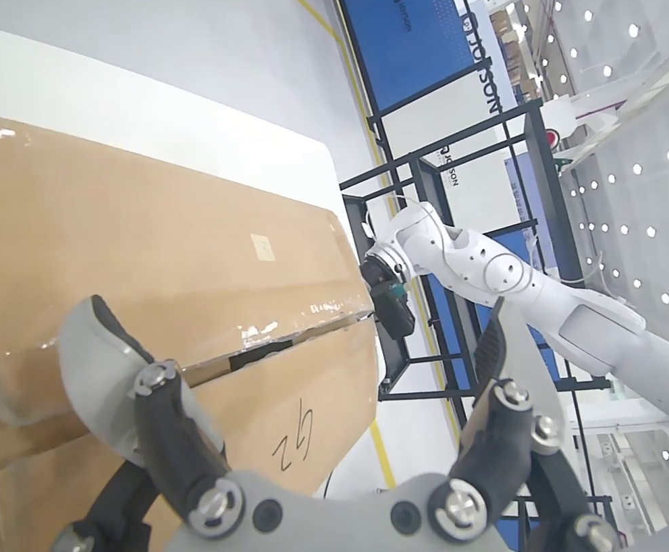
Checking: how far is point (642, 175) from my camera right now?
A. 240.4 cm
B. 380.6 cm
B
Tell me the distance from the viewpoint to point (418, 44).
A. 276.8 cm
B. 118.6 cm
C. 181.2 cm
A
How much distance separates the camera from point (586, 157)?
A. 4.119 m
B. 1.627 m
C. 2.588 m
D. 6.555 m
A
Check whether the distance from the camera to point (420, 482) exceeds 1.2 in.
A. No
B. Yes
B
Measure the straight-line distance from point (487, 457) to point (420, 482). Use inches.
0.7 in.
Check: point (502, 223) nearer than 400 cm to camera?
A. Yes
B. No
A
